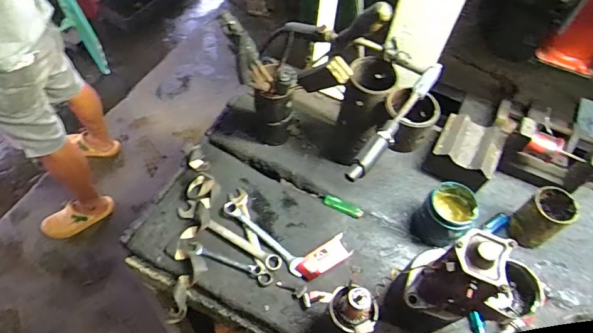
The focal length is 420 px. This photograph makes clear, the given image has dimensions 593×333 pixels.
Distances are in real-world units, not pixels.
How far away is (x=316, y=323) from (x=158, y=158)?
1509 millimetres

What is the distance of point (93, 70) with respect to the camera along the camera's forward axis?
258.2cm

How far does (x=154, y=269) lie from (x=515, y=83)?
1.86m

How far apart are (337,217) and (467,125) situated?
1.128 feet

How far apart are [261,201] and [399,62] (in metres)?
0.38

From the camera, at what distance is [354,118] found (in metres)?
0.80

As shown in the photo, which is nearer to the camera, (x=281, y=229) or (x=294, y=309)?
(x=294, y=309)

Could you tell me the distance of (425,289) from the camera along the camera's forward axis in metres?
0.62

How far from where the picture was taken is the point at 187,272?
767 millimetres

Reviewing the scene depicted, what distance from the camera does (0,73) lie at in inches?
41.60

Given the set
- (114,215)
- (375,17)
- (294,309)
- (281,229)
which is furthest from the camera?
(114,215)

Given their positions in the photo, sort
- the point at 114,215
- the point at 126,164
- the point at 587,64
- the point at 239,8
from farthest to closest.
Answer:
1. the point at 239,8
2. the point at 126,164
3. the point at 114,215
4. the point at 587,64

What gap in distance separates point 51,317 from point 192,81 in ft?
4.29

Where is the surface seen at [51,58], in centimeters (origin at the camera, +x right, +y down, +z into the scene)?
(-76.6, -33.9, 129.4)

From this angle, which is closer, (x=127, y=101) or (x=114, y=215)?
(x=114, y=215)

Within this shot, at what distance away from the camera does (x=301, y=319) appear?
0.74 metres

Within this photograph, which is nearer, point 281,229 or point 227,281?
point 227,281

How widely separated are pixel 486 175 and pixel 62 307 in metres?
1.58

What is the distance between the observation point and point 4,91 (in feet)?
3.62

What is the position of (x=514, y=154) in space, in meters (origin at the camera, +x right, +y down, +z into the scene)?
(0.463, -0.025, 0.883)

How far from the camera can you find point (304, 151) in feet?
3.04

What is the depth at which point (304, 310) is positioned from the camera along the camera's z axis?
0.75 meters

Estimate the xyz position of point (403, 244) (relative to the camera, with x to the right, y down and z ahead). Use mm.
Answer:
(211, 154, 821)
